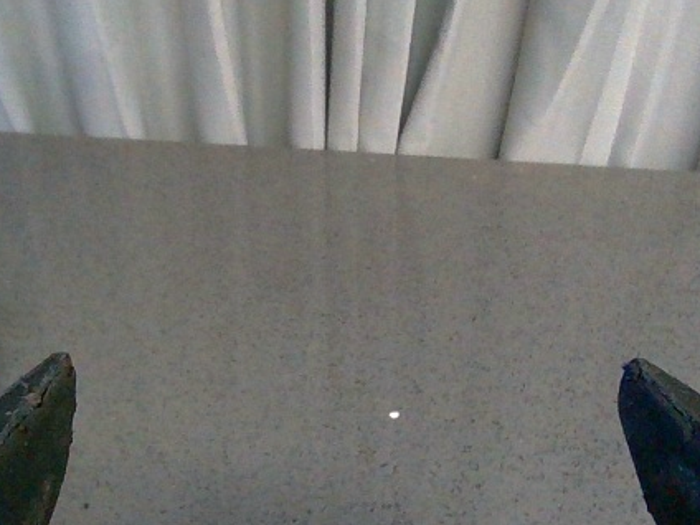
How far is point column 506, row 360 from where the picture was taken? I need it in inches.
Approximately 17.0 inches
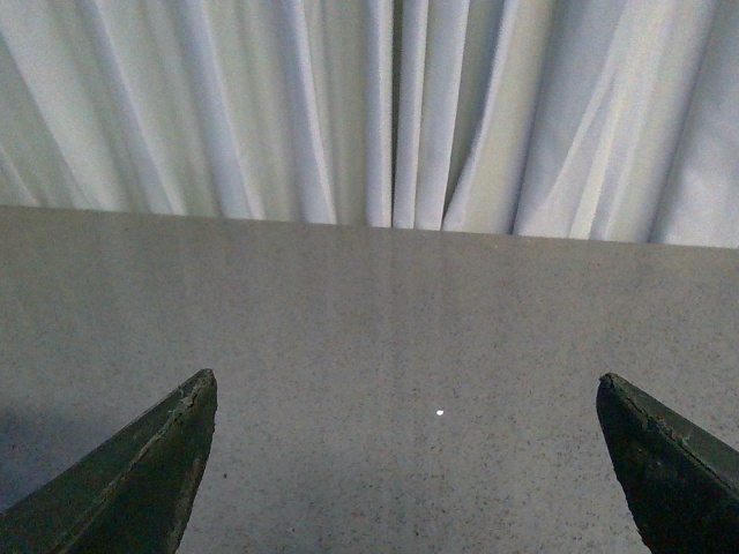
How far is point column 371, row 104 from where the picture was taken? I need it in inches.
Approximately 23.3 inches
